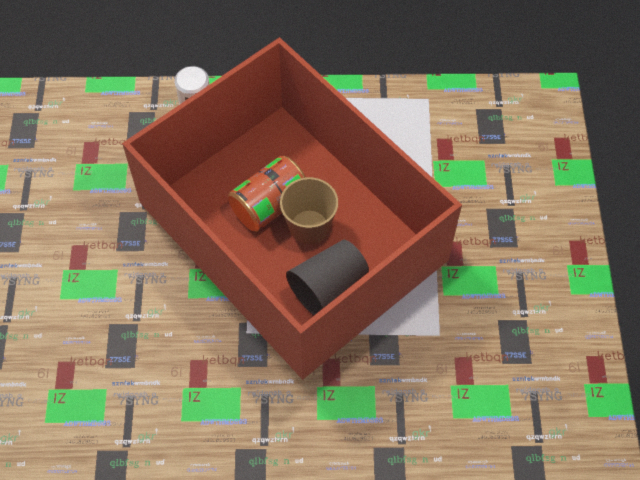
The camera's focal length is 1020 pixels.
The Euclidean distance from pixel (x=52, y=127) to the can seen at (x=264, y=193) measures 1.3ft.
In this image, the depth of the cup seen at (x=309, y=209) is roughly 5.3ft.
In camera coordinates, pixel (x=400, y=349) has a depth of 5.0ft.
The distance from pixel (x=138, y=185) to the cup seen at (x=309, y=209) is 0.9ft.
